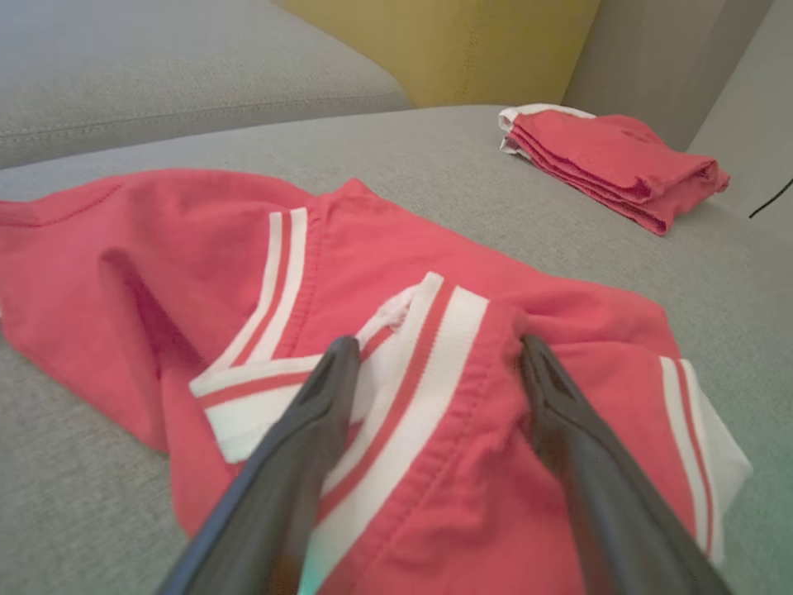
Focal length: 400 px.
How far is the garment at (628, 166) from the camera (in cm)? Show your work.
Actual span: about 18.1 cm
Edge pixels: (514, 107), (698, 203)
Span in pixels = sqrt((698 - 514)^2 + (203 - 107)^2) = 208 px
Depth = focal length * actual span / span in pixels = 400 * 18.1 / 208 = 34.8 cm
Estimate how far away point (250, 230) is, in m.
0.150
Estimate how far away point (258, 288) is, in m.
0.140
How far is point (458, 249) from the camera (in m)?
0.136
